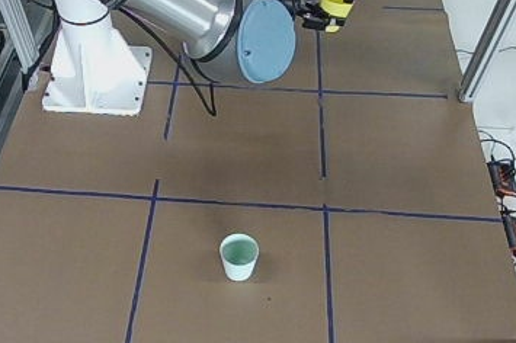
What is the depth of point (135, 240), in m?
1.190
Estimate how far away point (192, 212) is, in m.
1.227
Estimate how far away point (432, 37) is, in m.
1.614
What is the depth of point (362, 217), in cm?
122.9
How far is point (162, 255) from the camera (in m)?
1.171
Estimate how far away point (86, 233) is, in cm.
119.9
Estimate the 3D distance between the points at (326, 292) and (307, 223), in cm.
17.9
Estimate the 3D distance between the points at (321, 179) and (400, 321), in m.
0.389
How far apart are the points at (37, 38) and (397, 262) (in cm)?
105.5
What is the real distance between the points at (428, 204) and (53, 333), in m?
0.877
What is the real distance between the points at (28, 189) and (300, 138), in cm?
67.6
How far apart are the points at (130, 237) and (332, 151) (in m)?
0.546
